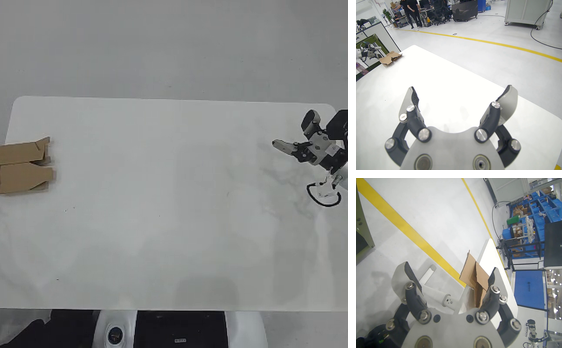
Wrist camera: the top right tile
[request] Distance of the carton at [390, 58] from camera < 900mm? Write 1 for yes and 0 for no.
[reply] 1
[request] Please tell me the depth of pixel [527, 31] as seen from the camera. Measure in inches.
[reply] 73.5in
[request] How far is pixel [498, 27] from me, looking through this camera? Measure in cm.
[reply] 230.8cm
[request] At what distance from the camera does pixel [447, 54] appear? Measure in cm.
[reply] 172.5cm
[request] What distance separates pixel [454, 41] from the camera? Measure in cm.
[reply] 213.8cm
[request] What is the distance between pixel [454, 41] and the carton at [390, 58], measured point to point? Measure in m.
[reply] 1.902m
